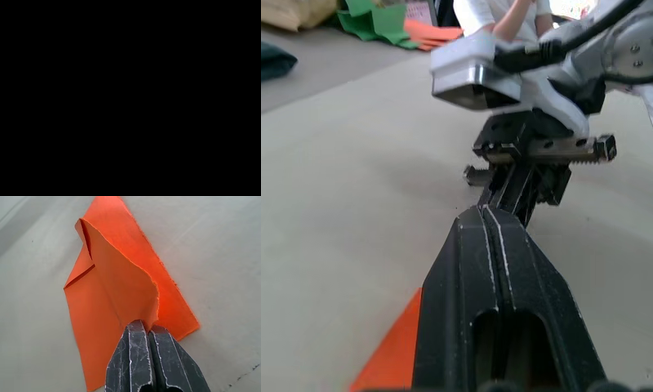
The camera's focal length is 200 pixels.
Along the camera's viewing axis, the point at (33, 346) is 154 millimeters out.
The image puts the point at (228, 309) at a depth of 89 millimeters.
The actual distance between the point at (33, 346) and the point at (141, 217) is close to 124 millimeters.
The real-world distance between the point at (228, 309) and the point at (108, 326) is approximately 65 millimeters.
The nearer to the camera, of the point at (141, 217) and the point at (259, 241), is the point at (259, 241).
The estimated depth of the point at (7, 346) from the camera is 172 millimeters.
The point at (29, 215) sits 250 millimeters from the camera.
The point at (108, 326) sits 119 millimeters from the camera.
